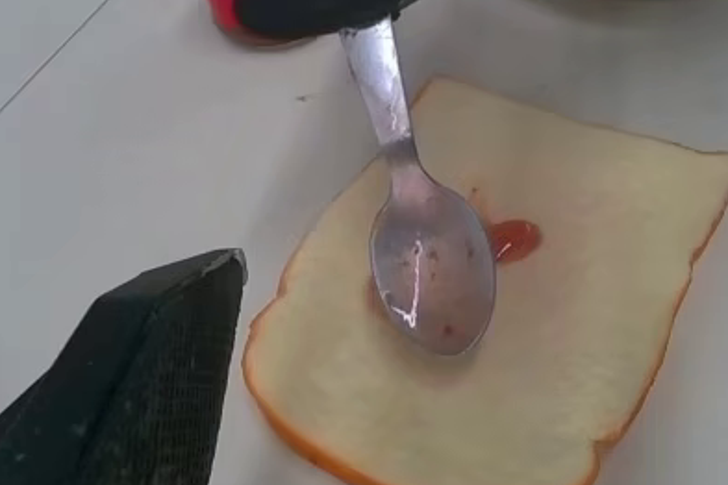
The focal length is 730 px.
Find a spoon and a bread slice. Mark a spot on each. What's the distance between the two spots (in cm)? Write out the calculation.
Spoon: pixel (432, 267), depth ≈ 18.8 cm
Bread slice: pixel (482, 441), depth ≈ 17.7 cm
Gap across the image ≈ 4.3 cm
Depth gap = 18.8 − 17.7 = 1.1 cm
Total distance = √(gap across the image² + depth gap²) = √(4.3² + 1.1²) = 4.4 cm
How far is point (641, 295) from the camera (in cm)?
19.7
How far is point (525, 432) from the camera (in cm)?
17.7
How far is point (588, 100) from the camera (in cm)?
26.4
